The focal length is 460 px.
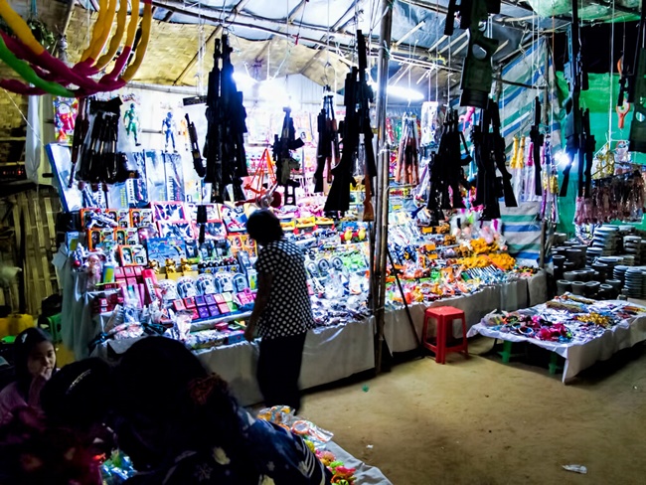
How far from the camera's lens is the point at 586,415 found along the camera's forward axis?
3.91 meters

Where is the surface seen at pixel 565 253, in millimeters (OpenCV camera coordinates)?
(4304, 202, 8125)

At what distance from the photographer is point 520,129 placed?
733cm

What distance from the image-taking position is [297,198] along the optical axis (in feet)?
20.6

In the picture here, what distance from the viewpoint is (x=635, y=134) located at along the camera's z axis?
3109 mm

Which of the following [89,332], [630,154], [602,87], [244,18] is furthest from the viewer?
[602,87]

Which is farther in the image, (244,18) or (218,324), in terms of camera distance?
(244,18)

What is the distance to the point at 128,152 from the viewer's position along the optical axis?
161 inches

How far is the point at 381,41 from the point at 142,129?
3065 mm

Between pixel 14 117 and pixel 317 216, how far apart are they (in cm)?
429

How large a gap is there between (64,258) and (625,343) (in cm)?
623

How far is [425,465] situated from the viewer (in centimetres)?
321

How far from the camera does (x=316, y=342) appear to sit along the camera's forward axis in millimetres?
4441

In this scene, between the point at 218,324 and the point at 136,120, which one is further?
the point at 136,120

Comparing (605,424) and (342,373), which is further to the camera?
(342,373)

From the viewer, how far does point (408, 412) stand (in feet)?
13.1

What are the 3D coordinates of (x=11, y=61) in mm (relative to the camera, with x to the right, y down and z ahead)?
(-1142, -665, 1682)

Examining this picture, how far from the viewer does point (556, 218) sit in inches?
270

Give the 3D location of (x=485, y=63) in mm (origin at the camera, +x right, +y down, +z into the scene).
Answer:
(1020, -1127, 2881)

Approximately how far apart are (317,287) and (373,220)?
1402mm

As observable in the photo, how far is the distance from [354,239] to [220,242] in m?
2.00

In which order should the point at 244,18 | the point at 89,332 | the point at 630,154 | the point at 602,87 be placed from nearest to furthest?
the point at 89,332, the point at 244,18, the point at 630,154, the point at 602,87

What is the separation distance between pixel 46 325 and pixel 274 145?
382 centimetres
